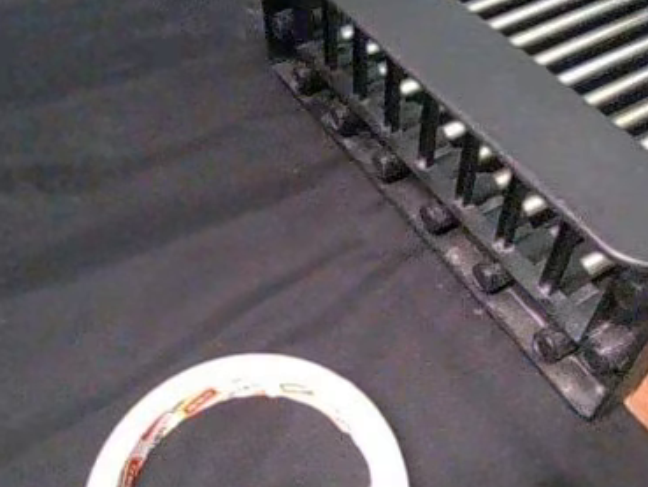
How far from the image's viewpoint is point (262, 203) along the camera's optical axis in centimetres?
27.6

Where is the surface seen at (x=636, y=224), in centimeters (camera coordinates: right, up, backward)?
(6.8, 0.4, -14.7)

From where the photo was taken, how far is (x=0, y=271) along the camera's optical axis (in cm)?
26.2

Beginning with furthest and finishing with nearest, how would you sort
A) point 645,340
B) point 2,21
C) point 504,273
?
point 2,21, point 504,273, point 645,340

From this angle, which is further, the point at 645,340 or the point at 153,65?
the point at 153,65

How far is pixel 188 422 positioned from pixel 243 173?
11.1 centimetres

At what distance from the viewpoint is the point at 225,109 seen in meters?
0.314

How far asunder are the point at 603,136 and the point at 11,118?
0.260m

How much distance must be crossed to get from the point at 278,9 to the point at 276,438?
0.185m

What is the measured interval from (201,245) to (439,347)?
98 millimetres

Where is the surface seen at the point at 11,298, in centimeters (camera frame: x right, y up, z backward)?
(-11.3, -2.0, -25.4)

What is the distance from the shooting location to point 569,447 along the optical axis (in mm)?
203

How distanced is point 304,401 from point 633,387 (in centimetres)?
10.0

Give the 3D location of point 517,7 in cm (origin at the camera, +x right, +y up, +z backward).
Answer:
(9.7, 11.7, -35.1)

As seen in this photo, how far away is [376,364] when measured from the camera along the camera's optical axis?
0.226 meters

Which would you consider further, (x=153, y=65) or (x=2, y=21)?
(x=2, y=21)

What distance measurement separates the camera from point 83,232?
27.2 cm

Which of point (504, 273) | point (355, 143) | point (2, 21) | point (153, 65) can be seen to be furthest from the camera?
point (2, 21)

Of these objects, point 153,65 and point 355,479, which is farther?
point 153,65

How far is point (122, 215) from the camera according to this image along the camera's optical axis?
0.909ft

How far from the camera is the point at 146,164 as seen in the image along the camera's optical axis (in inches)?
11.61

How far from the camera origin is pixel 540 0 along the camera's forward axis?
0.343m

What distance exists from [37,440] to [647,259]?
0.184 m
